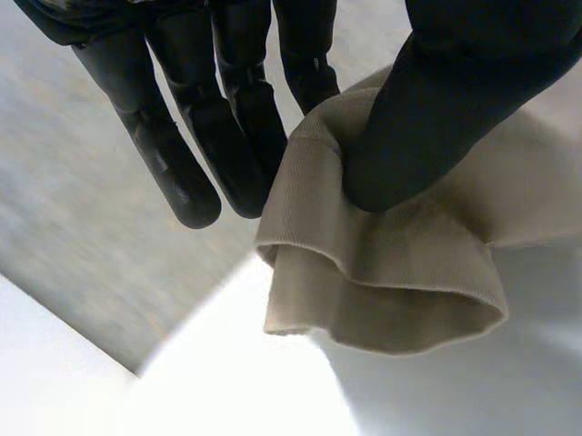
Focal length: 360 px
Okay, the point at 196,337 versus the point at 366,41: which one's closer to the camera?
the point at 196,337
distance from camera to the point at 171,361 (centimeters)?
54.2cm
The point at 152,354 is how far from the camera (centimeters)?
66.7cm
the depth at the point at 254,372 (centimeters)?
32.3cm
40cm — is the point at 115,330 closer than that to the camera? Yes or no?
no
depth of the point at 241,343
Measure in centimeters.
39.5cm
